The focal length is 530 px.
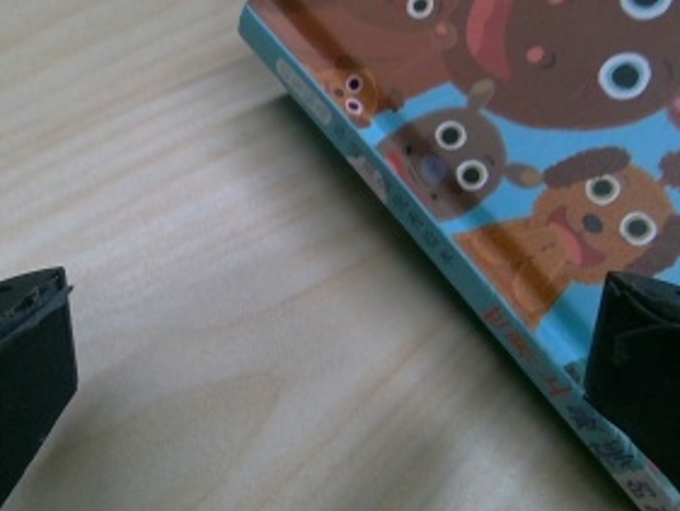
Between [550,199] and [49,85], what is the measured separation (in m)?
0.127

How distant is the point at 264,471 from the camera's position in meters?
0.103

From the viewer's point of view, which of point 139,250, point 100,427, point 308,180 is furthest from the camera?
point 308,180

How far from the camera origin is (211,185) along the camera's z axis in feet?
0.438

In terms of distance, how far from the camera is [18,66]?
13.4 cm

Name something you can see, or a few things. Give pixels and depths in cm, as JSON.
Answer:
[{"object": "book", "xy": [548, 151], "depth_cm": 10.2}]

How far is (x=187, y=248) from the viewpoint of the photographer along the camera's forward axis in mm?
123

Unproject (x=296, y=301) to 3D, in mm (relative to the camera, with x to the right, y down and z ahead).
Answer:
(-11, 11, 124)

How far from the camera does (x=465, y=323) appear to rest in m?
0.135

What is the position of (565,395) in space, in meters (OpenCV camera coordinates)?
(0.041, 0.026, 0.102)

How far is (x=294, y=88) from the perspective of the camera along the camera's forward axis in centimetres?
12.3

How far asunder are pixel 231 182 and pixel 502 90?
0.068 meters

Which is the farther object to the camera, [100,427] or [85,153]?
[85,153]

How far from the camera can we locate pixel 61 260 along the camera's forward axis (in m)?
0.112

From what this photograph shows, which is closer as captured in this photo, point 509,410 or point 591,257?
point 591,257

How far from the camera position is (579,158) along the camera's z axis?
101 mm

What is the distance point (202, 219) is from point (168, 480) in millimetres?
60

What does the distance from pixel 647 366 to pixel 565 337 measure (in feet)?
0.080
